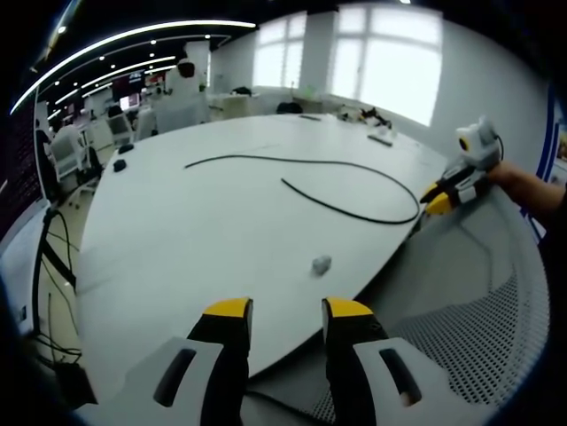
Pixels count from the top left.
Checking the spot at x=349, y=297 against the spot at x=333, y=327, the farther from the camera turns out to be the spot at x=349, y=297.
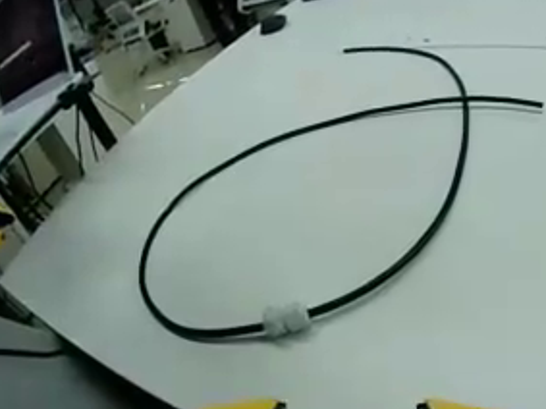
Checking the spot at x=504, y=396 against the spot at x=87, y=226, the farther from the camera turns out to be the spot at x=87, y=226.
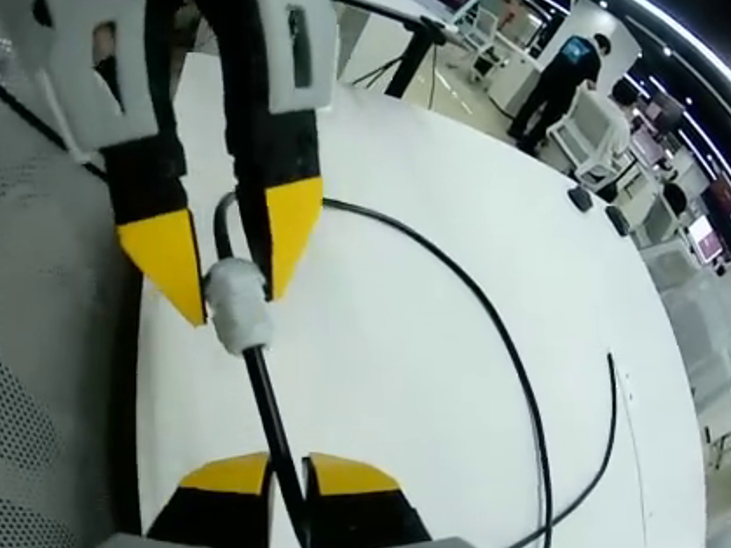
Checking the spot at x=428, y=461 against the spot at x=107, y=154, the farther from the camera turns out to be the spot at x=428, y=461.
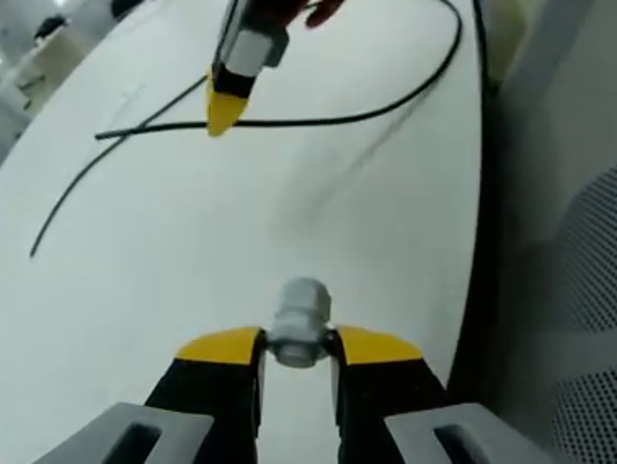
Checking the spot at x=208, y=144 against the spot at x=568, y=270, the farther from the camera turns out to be the spot at x=208, y=144.
